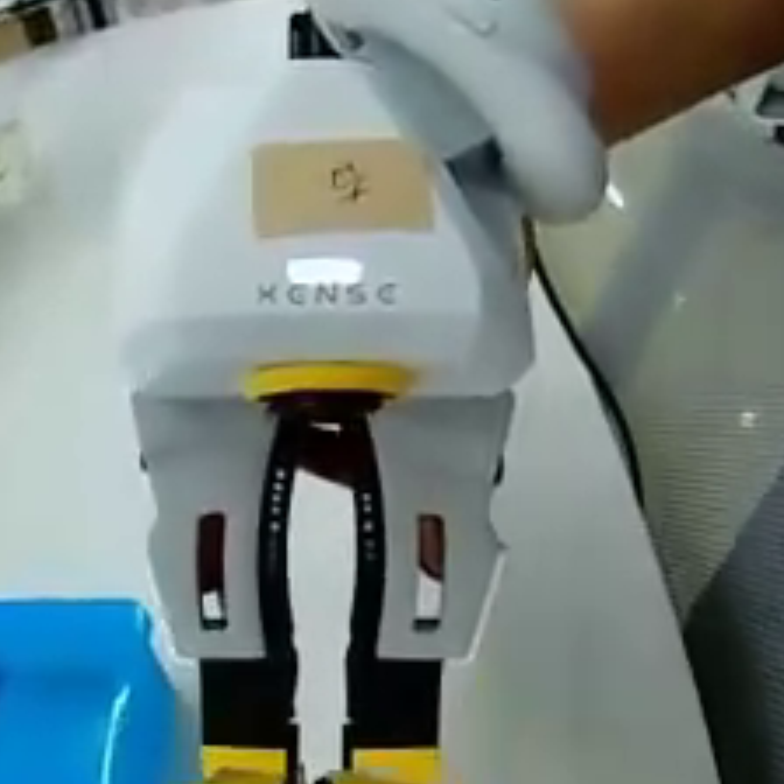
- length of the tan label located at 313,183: 24 millimeters
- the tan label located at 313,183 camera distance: 98 millimeters
